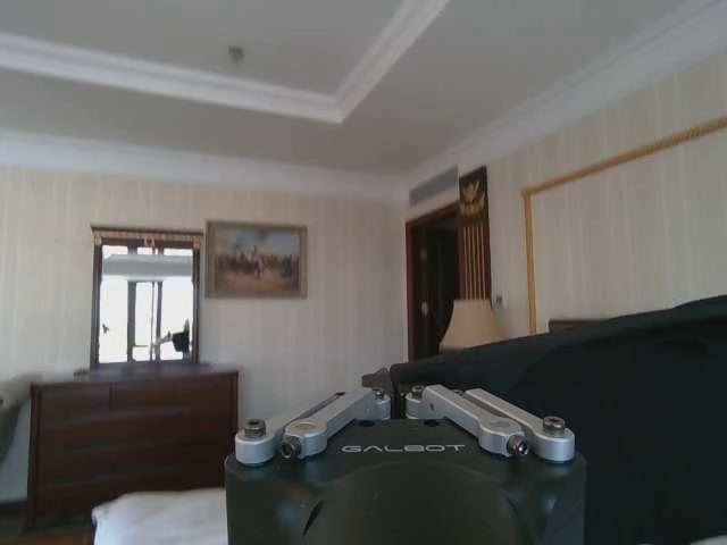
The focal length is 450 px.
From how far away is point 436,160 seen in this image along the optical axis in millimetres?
3570

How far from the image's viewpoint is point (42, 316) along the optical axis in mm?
2947

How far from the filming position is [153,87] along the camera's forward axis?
2412mm

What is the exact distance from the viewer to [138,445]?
8.807ft

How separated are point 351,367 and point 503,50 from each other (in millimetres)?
2604

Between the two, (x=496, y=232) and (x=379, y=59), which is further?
(x=496, y=232)

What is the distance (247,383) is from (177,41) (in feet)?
7.677

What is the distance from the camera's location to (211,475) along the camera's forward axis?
2833 mm

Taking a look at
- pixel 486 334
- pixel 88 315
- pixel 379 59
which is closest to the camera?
pixel 379 59

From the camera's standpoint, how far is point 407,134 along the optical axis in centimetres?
312.5

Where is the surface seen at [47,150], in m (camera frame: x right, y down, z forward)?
(-2.166, -0.876, 3.032)

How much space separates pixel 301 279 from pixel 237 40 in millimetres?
1905

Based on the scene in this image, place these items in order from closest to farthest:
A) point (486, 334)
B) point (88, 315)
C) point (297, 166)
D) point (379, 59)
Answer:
point (379, 59)
point (486, 334)
point (88, 315)
point (297, 166)

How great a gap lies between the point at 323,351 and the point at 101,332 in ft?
5.305

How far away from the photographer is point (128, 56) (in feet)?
7.577

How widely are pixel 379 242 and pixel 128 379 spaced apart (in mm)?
2242

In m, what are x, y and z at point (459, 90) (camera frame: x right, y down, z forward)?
(0.533, -1.059, 2.503)

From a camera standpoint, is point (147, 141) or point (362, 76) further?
point (147, 141)

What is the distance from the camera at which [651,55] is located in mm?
2015

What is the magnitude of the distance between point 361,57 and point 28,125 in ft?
7.132

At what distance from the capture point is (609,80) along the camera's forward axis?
221.1 centimetres

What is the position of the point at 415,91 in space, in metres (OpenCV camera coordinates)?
(0.284, -1.052, 2.503)

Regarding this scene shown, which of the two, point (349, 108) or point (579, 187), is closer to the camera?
point (579, 187)
